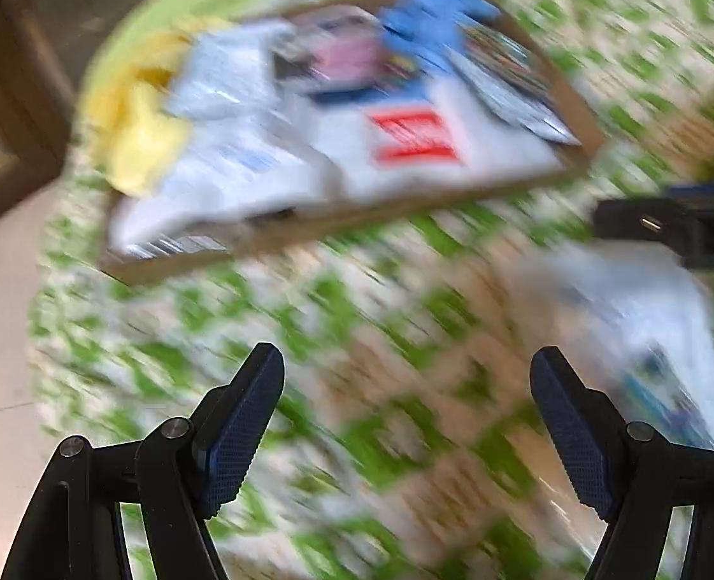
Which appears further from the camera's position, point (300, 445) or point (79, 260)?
point (79, 260)

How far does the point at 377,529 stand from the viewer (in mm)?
155

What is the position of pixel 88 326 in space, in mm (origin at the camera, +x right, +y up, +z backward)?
(-168, -27, -202)

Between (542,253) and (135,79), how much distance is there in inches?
10.39

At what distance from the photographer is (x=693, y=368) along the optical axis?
6.08 inches

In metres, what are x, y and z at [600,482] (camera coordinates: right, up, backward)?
(0.047, -0.040, -0.061)

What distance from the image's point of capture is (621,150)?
8.70 inches

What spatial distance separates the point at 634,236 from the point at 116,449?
0.592 feet

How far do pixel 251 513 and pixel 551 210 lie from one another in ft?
0.780

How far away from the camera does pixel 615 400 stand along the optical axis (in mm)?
157

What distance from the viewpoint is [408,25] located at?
25.3 cm

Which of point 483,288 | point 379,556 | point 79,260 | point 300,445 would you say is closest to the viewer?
point 379,556

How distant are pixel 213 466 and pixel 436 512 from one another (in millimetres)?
124

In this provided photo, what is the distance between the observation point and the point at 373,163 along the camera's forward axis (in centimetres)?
20.9

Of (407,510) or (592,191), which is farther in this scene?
(592,191)

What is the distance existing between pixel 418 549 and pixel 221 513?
0.310 feet

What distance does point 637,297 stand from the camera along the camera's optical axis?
174 mm

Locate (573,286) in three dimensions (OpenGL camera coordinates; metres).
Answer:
(0.115, 0.000, -0.187)

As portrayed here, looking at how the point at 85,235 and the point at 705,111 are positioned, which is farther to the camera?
the point at 85,235

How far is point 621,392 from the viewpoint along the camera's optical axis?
0.517 feet

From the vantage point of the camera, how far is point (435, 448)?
0.170 meters

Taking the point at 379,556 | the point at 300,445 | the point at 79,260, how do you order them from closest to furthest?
the point at 379,556 < the point at 300,445 < the point at 79,260

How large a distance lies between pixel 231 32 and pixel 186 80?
5.6cm
